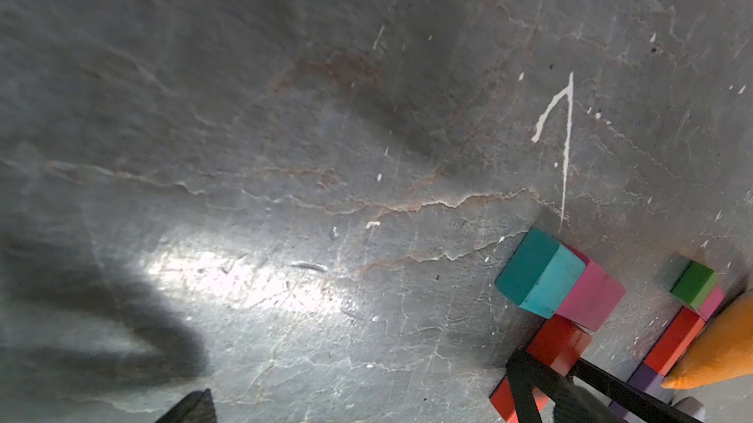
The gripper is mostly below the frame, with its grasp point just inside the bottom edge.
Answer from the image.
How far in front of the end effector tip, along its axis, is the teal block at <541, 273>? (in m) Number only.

0.054

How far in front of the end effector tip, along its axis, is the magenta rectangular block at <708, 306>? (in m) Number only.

0.179

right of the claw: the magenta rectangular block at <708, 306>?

Yes

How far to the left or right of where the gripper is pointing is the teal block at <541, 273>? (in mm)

right by 62

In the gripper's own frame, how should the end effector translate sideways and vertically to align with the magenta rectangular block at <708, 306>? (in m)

right by 0.280 and down by 0.120

